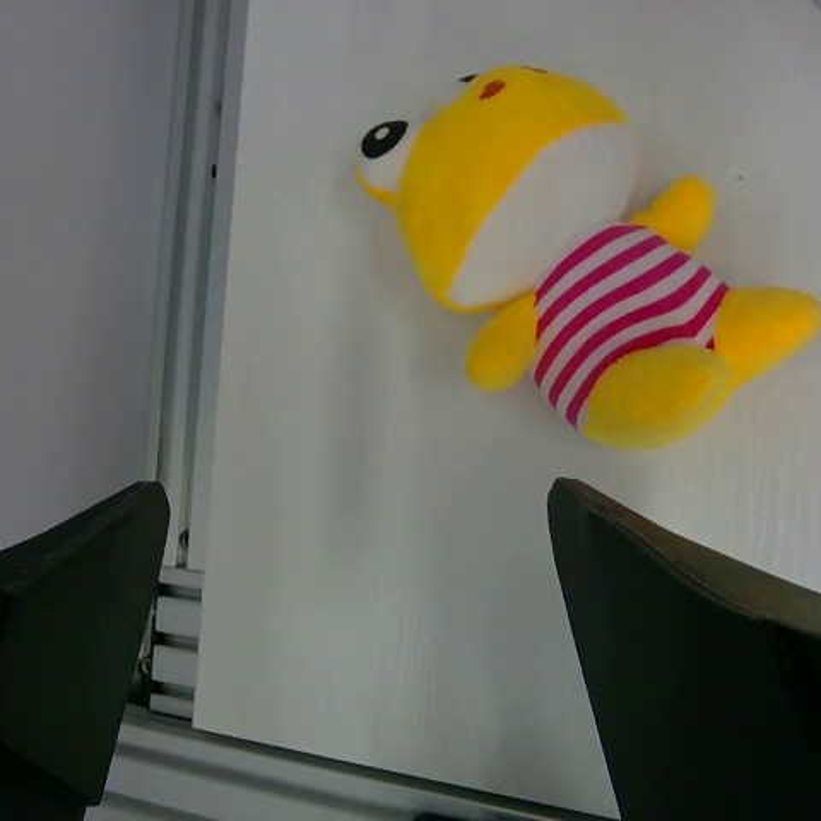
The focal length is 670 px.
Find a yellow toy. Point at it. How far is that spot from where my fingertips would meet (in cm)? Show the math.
Where the fingertips would meet: pixel (355, 497), depth ≈ 14.9 cm
Yellow toy: pixel (507, 189), depth ≈ 25.7 cm
Forward = object depth - fingertip depth = 25.7 - 14.9 = 10.8 cm
Right of the fingertips ≈ 5.9 cm
Down from the fingertips ≈ -10.5 cm
Distance = √(forward² + right² + down²) = √(10.8² + 5.9² + (-10.5)²) = 16.2 cm
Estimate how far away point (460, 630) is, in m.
0.332
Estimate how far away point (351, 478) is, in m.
0.358
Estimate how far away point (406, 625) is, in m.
0.342
